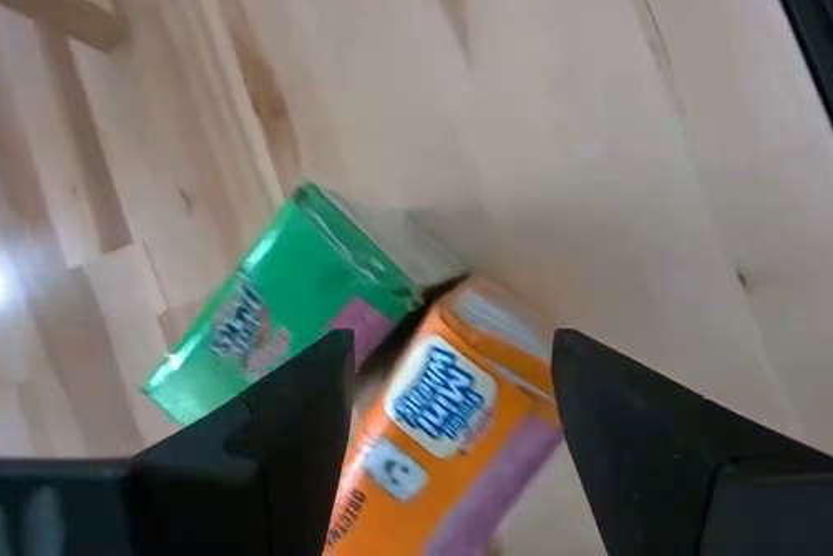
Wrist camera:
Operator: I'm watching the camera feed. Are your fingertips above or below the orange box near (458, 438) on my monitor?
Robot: In the frame, the fingertips are above the orange box near (458, 438).
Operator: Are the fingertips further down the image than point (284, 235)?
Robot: Yes.
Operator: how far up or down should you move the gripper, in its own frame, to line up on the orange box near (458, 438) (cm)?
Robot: The up/down offset of the orange box near (458, 438) from the tool axis, in the end effector's frame, is 2.8 cm down.
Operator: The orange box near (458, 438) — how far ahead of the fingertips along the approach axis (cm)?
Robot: Counting only the direction the gripper points, the orange box is ahead of the jaw tips by 0.9 cm.
